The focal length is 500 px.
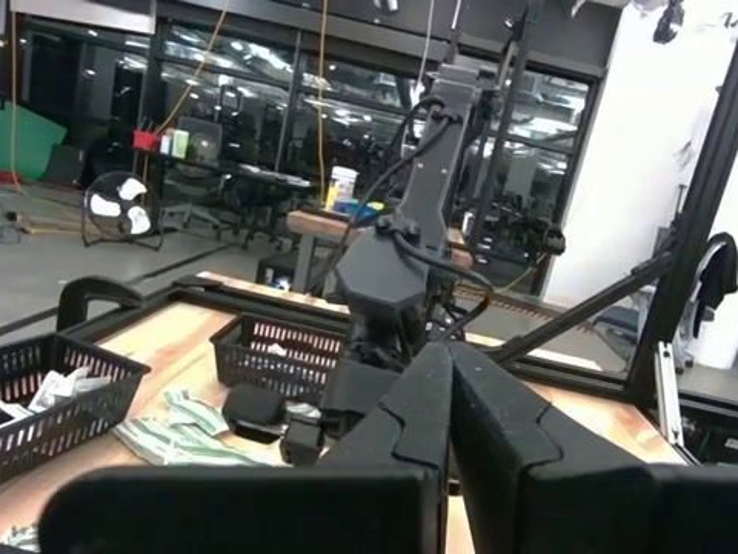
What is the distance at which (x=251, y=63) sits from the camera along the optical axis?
145.59 inches

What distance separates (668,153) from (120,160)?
4.025 meters

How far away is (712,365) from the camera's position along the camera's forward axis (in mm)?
3304

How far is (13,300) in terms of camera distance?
8.799ft

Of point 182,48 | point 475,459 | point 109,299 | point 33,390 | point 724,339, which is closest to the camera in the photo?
point 475,459

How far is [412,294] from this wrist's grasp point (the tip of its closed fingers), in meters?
0.228

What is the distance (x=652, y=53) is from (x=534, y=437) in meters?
4.086

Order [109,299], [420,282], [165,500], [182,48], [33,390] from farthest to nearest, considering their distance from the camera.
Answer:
[182,48]
[109,299]
[33,390]
[420,282]
[165,500]

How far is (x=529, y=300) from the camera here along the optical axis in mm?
3438

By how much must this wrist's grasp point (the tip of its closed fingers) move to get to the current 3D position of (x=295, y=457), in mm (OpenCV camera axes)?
(-68, 104, 237)

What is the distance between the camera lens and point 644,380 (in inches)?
27.53

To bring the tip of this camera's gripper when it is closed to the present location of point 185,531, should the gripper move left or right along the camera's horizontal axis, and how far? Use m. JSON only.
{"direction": "left", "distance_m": 0.031}

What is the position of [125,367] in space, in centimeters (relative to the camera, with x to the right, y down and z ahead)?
(-20.6, 7.7, 43.7)

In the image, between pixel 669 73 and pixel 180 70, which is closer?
pixel 669 73

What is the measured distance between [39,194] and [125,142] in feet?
2.803

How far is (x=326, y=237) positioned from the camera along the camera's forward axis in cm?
182.1

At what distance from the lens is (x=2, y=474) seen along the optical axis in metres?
0.343

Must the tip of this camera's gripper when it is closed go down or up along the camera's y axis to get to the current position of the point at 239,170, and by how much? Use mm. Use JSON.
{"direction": "up", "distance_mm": 780}

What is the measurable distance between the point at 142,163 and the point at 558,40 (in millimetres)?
3131

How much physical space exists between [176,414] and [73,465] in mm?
95

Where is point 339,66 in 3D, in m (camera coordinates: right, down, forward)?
(-0.210, -1.517, 3.631)

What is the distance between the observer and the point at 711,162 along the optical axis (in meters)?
0.636

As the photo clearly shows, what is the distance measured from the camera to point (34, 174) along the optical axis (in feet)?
12.782

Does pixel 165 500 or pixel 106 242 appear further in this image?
pixel 106 242

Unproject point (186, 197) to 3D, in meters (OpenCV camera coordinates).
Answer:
(-1.375, -0.601, 3.890)

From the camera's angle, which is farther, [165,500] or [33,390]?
[33,390]

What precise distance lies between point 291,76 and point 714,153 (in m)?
3.462
